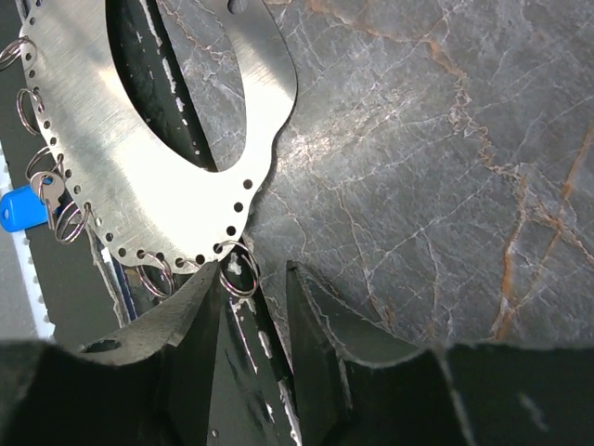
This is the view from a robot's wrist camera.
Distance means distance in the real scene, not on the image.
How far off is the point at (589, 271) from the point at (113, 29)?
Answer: ~21.1 cm
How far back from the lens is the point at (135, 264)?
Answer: ~16.8 cm
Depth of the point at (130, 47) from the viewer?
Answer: ~18.1 cm
